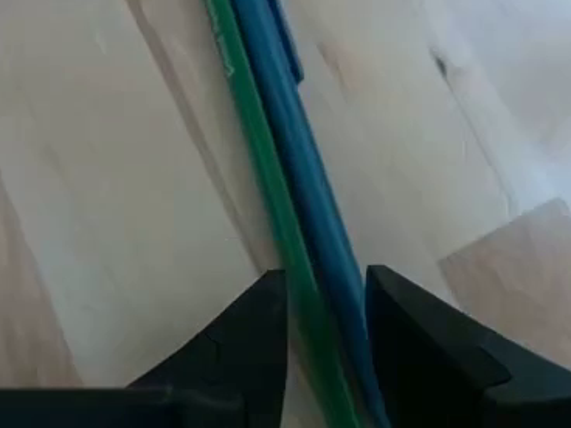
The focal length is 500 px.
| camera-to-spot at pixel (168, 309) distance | 4.4 inches |
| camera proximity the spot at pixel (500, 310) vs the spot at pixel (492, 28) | the spot at pixel (500, 310) |
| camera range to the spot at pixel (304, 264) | 4.4 inches |
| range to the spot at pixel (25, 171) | 4.4 inches |
